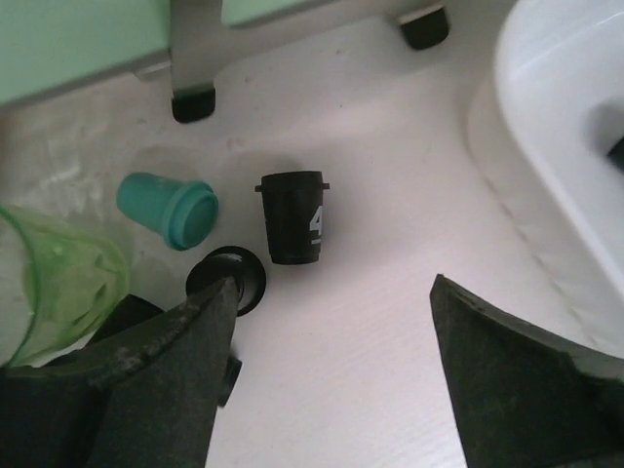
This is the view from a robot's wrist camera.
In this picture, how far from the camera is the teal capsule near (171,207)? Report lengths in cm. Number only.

17.3

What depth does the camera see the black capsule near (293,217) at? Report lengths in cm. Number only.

17.6

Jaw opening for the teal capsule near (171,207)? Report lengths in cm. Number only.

2.8

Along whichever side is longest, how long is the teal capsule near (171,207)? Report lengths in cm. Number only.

4.8

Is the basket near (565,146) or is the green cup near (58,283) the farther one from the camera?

basket

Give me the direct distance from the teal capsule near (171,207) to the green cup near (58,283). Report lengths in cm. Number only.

5.3

